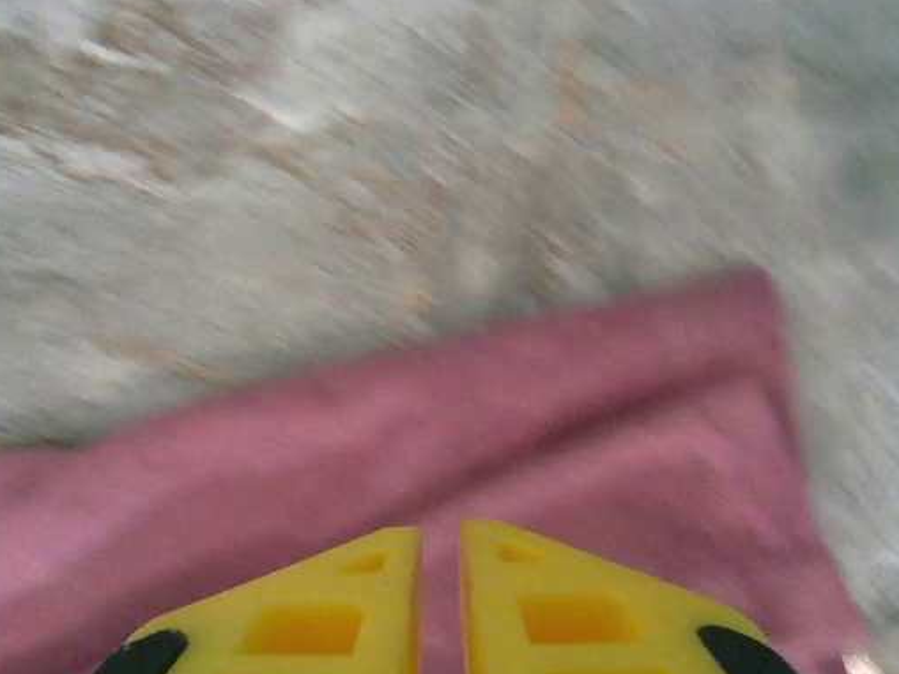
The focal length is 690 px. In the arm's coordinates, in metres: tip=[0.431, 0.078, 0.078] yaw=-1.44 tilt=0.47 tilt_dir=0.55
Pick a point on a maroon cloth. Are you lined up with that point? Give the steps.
Maroon cloth: at (622, 430)
Where the gripper would land: (492, 459)
Offset right in the picture ~ 0.027 m
Offset up in the picture ~ 0.007 m
Picture right, in the arm's axes = (cos(yaw), sin(yaw)) = (cos(-1.44), sin(-1.44)) = (0.130, -0.991)
Picture up, in the arm's axes = (-sin(yaw), cos(yaw)) = (0.991, 0.130)
Move = offset right * picture right + offset up * picture up = 0.027 * (0.130, -0.991) + 0.007 * (0.991, 0.130) = (0.010, -0.026) m
Target = tip + move = (0.431, 0.078) + (0.010, -0.026) = (0.441, 0.052) m
Length of the move = sqrt(0.010**2 + (-0.026)**2) = 0.028 m
Lined up (within 0.02 m)? 0.028 >= 0.02, so no
